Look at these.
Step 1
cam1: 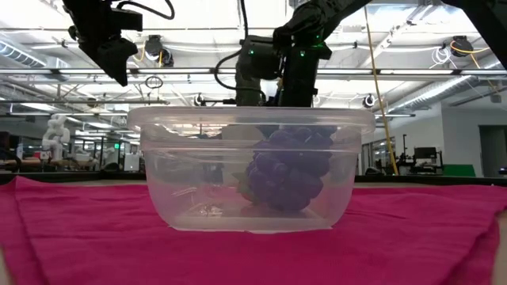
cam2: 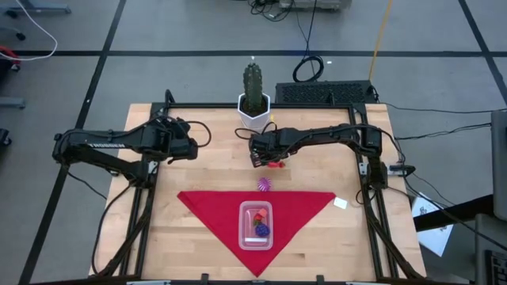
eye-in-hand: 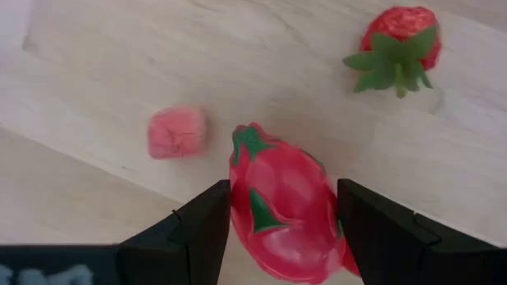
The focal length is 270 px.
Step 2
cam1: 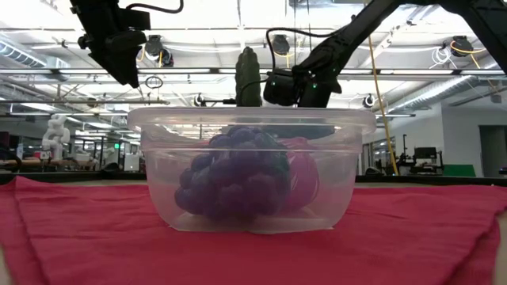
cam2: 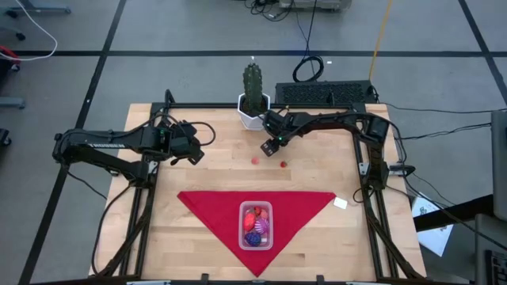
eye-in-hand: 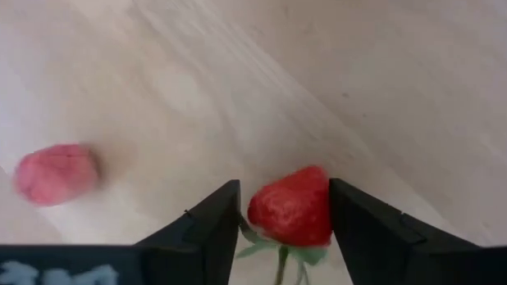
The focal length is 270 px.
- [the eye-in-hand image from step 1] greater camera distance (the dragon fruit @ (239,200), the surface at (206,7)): The surface at (206,7).
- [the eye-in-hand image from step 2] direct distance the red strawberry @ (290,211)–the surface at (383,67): 70 mm.
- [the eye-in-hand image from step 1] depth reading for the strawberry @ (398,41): 102 mm.
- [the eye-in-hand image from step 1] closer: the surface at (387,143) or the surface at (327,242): The surface at (327,242).
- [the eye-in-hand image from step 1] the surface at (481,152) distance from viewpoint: 130 mm.
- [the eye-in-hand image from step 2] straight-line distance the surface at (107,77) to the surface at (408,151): 145 mm.
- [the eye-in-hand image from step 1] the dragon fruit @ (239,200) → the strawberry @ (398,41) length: 87 mm.
